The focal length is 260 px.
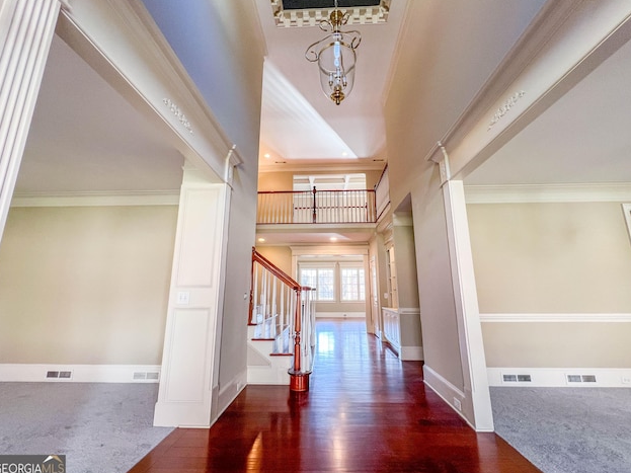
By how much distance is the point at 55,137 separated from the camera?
7.81ft

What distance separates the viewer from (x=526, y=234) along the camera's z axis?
3516mm

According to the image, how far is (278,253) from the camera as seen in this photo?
8.19 m

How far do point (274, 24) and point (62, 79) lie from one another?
303 cm

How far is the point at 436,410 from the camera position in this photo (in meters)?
2.41

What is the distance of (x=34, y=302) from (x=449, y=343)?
5268mm

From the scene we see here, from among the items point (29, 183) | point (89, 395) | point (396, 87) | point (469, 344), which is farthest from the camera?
point (396, 87)

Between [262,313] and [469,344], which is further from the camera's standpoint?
[262,313]

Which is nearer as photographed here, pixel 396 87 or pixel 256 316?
pixel 256 316

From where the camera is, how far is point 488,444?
189 centimetres

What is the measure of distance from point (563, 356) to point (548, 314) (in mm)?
500

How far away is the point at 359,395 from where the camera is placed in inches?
110

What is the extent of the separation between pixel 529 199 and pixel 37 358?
6.92 m

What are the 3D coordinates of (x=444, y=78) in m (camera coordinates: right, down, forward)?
(1.28, -1.57, 2.59)

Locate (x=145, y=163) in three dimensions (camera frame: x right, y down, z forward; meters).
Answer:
(-1.89, -0.81, 2.90)

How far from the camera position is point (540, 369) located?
3.18 meters

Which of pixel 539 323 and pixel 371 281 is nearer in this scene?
pixel 539 323

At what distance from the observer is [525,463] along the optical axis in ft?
5.49

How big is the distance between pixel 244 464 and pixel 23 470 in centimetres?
134

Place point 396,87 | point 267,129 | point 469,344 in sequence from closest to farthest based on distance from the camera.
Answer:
point 469,344 → point 396,87 → point 267,129

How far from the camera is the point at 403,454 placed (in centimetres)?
177

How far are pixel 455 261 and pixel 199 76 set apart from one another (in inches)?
104

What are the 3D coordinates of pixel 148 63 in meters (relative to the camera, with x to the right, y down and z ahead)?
(-0.89, -0.93, 1.40)
